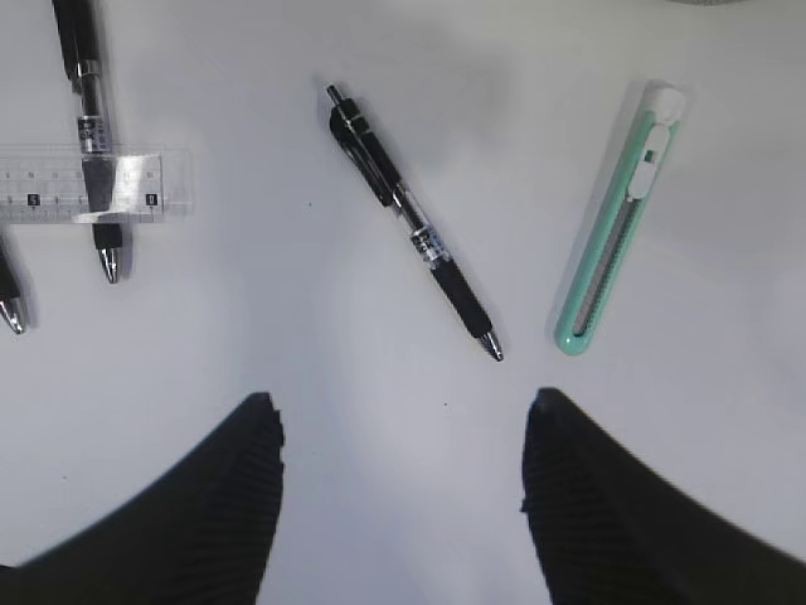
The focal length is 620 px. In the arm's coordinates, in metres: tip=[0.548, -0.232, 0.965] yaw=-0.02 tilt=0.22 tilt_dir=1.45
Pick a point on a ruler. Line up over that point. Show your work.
Ruler: pixel (51, 188)
Where the gripper would land: (384, 257)
Gap right in the picture ≈ -0.145 m
Gap up in the picture ≈ 0.033 m
Picture right, in the arm's axes = (cos(yaw), sin(yaw)) = (cos(-0.02), sin(-0.02)) = (1.000, -0.020)
Picture up, in the arm's axes = (-sin(yaw), cos(yaw)) = (0.020, 1.000)
Move = gap right * picture right + gap up * picture up = -0.145 * (1.000, -0.020) + 0.033 * (0.020, 1.000) = (-0.144, 0.036) m
Target = tip + move = (0.548, -0.232) + (-0.144, 0.036) = (0.404, -0.196) m
Distance to move = sqrt((-0.144)^2 + 0.036^2) = 0.148 m
Lined up before moving (within 0.02 m)? 0.148 >= 0.02, so no
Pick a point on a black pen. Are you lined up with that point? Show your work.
Black pen: pixel (409, 221)
Where the gripper would land: (384, 257)
Gap right in the picture ≈ 0.012 m
Gap up in the picture ≈ 0.018 m
Picture right, in the arm's axes = (cos(yaw), sin(yaw)) = (cos(-0.02), sin(-0.02)) = (1.000, -0.020)
Picture up, in the arm's axes = (-sin(yaw), cos(yaw)) = (0.020, 1.000)
Move = gap right * picture right + gap up * picture up = 0.012 * (1.000, -0.020) + 0.018 * (0.020, 1.000) = (0.012, 0.018) m
Target = tip + move = (0.548, -0.232) + (0.012, 0.018) = (0.560, -0.214) m
Distance to move = sqrt(0.012^2 + 0.018^2) = 0.022 m
Lined up (within 0.02 m)? 0.022 >= 0.02, so no
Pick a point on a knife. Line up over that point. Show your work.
Knife: pixel (617, 241)
Where the gripper would land: (384, 257)
Gap right in the picture ≈ 0.107 m
Gap up in the picture ≈ 0.008 m
Picture right, in the arm's axes = (cos(yaw), sin(yaw)) = (cos(-0.02), sin(-0.02)) = (1.000, -0.020)
Picture up, in the arm's axes = (-sin(yaw), cos(yaw)) = (0.020, 1.000)
Move = gap right * picture right + gap up * picture up = 0.107 * (1.000, -0.020) + 0.008 * (0.020, 1.000) = (0.107, 0.006) m
Target = tip + move = (0.548, -0.232) + (0.107, 0.006) = (0.655, -0.226) m
Distance to move = sqrt(0.107^2 + 0.006^2) = 0.107 m
Lined up before moving (within 0.02 m)? 0.107 >= 0.02, so no
